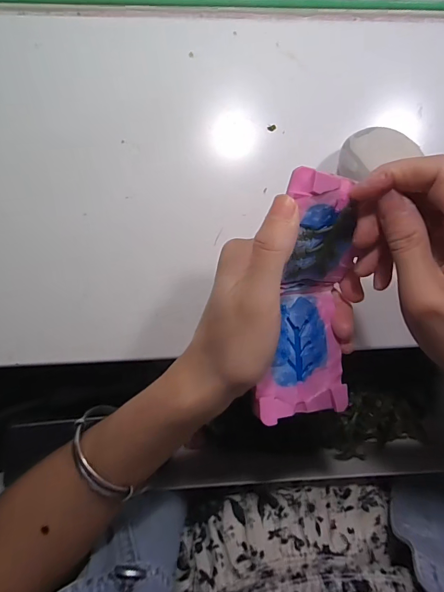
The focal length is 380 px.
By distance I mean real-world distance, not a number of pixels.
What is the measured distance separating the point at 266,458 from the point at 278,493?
45mm

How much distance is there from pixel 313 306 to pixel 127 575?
0.557 feet

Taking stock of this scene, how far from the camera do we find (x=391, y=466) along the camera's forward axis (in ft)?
1.12

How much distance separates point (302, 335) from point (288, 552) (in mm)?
187

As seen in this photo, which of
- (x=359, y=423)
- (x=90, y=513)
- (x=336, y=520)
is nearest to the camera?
(x=90, y=513)

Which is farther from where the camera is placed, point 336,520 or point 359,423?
point 359,423

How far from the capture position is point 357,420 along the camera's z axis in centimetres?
35.4

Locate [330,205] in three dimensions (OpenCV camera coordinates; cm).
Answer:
(5.7, -4.7, 18.2)

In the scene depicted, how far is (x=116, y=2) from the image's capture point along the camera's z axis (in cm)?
25.8

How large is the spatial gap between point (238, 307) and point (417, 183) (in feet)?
0.32

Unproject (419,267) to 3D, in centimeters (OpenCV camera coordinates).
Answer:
(8.8, -1.4, 15.8)

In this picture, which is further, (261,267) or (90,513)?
(90,513)

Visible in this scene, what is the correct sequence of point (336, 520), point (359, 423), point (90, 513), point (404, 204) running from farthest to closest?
1. point (359, 423)
2. point (336, 520)
3. point (90, 513)
4. point (404, 204)

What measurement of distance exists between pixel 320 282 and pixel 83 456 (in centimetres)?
16.1

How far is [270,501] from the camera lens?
343mm

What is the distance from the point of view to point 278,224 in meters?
0.17

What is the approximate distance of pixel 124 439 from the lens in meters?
0.23

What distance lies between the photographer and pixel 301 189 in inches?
6.97

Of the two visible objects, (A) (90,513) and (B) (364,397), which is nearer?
(A) (90,513)

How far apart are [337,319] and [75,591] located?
0.627 feet

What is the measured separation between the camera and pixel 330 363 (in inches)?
8.79

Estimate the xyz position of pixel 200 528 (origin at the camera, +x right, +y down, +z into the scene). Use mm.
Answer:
(-13, 187, 363)

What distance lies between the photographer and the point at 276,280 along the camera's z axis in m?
0.18
